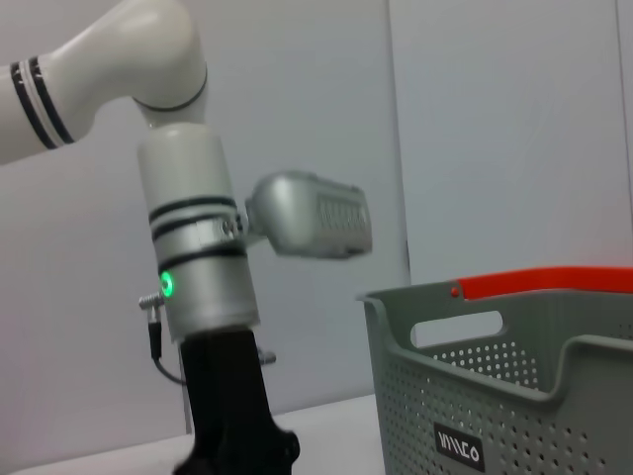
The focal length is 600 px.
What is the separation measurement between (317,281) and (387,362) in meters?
0.40

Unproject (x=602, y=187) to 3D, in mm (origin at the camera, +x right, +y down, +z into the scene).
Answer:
(282, -52, 608)

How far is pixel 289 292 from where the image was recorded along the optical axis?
2.881ft

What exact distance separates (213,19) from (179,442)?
1.879 feet

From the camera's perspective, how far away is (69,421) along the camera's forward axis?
774 millimetres

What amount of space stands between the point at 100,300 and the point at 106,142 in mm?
207

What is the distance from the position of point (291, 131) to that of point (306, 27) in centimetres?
15.5

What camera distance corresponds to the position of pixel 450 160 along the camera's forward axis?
0.82 metres

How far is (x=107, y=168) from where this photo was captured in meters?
0.79

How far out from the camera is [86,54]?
0.42 metres

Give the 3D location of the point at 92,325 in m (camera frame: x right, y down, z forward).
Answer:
(-0.299, 0.112, 0.783)

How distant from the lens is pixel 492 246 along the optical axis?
763 mm

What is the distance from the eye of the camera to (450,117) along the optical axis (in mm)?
814

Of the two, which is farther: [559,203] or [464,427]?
[559,203]

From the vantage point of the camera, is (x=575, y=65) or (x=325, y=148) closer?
(x=575, y=65)

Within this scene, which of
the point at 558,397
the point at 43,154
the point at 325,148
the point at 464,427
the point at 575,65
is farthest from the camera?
the point at 325,148

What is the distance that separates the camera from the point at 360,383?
3.007 feet

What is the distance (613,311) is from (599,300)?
18mm

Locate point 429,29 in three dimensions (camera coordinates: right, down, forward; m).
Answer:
(0.149, -0.292, 0.838)

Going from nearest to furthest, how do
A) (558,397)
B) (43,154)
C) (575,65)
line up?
(558,397)
(575,65)
(43,154)

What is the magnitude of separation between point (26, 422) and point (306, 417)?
35.6 centimetres

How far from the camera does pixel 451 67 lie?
80.3 centimetres
